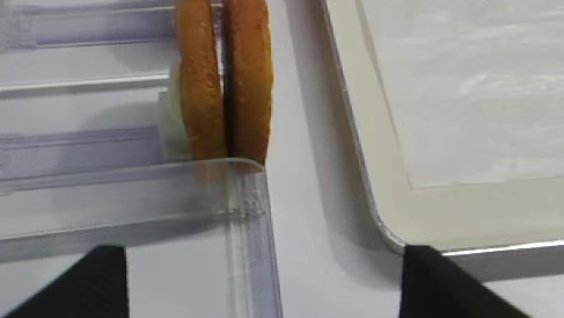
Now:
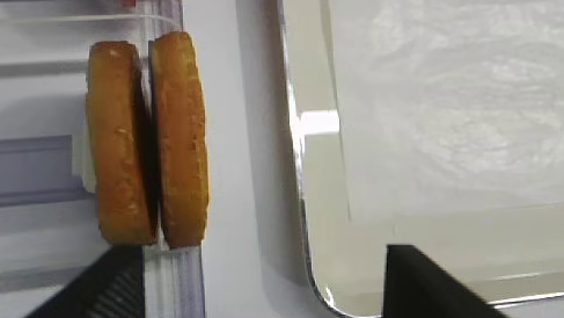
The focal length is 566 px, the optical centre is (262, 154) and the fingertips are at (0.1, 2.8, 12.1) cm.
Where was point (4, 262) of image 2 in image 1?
[90, 222]
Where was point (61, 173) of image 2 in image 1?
[147, 154]
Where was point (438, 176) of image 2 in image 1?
[489, 153]
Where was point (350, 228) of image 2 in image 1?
[412, 195]
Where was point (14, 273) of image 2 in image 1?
[98, 229]
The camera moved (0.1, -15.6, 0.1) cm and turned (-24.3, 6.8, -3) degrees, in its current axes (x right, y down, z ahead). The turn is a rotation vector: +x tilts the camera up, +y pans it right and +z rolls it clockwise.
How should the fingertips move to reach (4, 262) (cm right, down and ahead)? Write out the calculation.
In image 1: (90, 222)
Lens distortion: small
With the camera's turn undone = (90, 222) rotated by (24.3, -6.8, 3) degrees = (6, -39)
Parallax in y = -39 - 262 = -301 px
Pixels from centre = -39 - 154 = -193 px
Depth = (focal length × move down - pixels from centre × move ahead) / parallax = (566 × (-15.6) - (-193) × 0.1) / (-301) = (-8829.6 - (-19.3)) / (-301) = -8810.3 / (-301) = 29.3 cm
Right of the camera = (x - centre x) × depth / focal length = (4 - 262) × 29.3 / 566 = -13.4 cm
Down from the camera = (y - centre y) × depth / focal length = (262 - 154) × 29.3 / 566 = 5.6 cm
From the fingertips = (right, down, depth) - fingertips = (-13.4, 5.6, 29.3) - (0.1, 2.8, 12.1) = (-13.5, 2.8, 17.2) cm
If I closed now, would that point be between the fingertips? no
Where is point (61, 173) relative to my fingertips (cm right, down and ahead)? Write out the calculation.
In image 1: (147, 154)
Lens distortion: small
With the camera's turn undone = (147, 154) rotated by (24.3, -6.8, 3) degrees = (65, -116)
Parallax in y = -116 - 173 = -289 px
Pixels from centre = -116 - 154 = -270 px
Depth = (focal length × move down - pixels from centre × move ahead) / parallax = (566 × (-15.6) - (-270) × 0.1) / (-289) = (-8829.6 - (-27)) / (-289) = -8802.6 / (-289) = 30.5 cm
Right of the camera = (x - centre x) × depth / focal length = (61 - 262) × 30.5 / 566 = -10.8 cm
Down from the camera = (y - centre y) × depth / focal length = (173 - 154) × 30.5 / 566 = 1.0 cm
From the fingertips = (right, down, depth) - fingertips = (-10.8, 1.0, 30.5) - (0.1, 2.8, 12.1) = (-10.9, -1.8, 18.4) cm
If I closed now, would that point be between the fingertips? no
